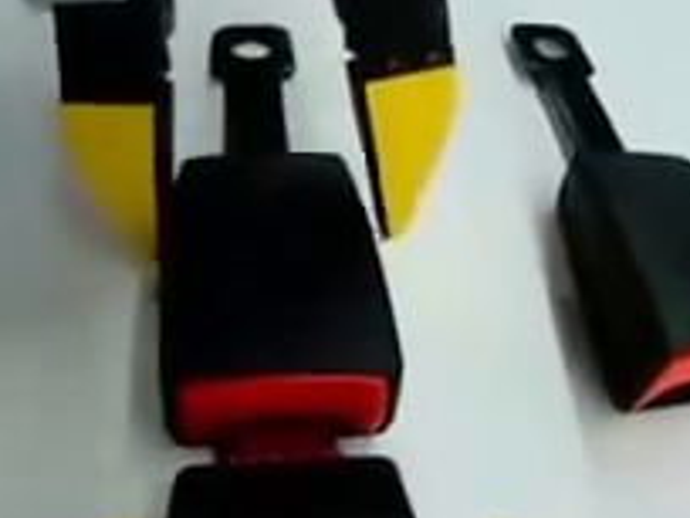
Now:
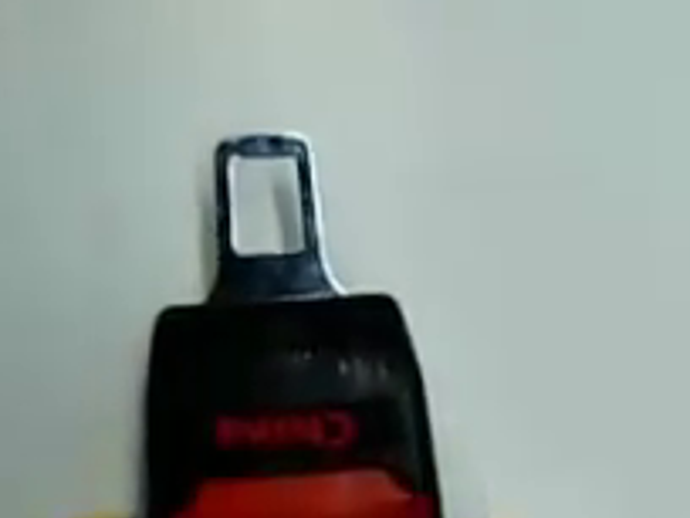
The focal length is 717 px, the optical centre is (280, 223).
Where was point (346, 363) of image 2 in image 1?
moved
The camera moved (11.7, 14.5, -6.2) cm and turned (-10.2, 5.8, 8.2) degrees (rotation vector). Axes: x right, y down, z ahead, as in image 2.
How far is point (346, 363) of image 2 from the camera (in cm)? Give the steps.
In image 1: it moved, so can't triangulate
Depth ≈ 12.5 cm
